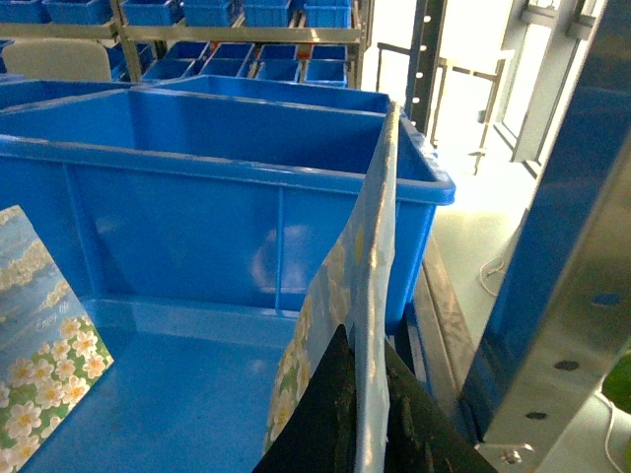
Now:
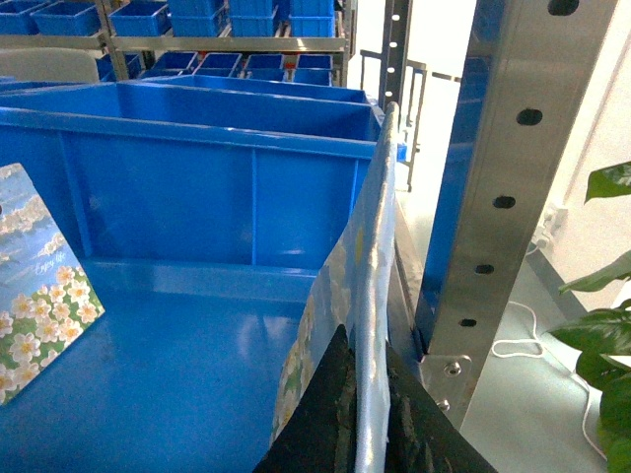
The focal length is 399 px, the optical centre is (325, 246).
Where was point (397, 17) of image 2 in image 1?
[429, 18]
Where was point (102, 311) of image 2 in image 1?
[110, 362]
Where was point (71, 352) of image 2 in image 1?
[76, 416]
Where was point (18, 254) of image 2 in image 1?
[16, 312]
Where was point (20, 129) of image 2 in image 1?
[20, 159]
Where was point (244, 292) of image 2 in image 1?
[265, 337]
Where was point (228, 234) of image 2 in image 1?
[249, 274]
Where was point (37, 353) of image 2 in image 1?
[38, 423]
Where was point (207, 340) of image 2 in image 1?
[226, 400]
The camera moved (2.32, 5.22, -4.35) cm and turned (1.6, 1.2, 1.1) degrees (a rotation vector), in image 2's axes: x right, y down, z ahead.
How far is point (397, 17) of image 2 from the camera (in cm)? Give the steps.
Same point in image 1: (429, 18)
Lens distortion: small
Corrected for the turn = (429, 18) rotated by (-1.6, -1.2, -1.1) degrees = (414, 32)
Parallax in x = 414 - 397 = 17 px
Pixels from centre = 414 - 325 = 89 px
Depth = (focal length * move right - pixels from centre * move ahead) / parallax = (399 * 2.32 - 89 * (-4.35)) / 17 = (925.68 - (-387.15)) / 17 = 1312.83 / 17 = 77.2 cm
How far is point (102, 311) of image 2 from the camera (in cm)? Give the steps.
Same point in image 1: (110, 362)
Lens distortion: small
Corrected for the turn = (110, 362) rotated by (-1.6, -1.2, -1.1) degrees = (100, 380)
Parallax in y = 380 - 311 = 69 px
Pixels from centre = 380 - 246 = 134 px
Depth = (focal length * move down - pixels from centre * move ahead) / parallax = (399 * 5.22 - 134 * (-4.35)) / 69 = (2082.78 - (-582.9)) / 69 = 2665.68 / 69 = 38.6 cm
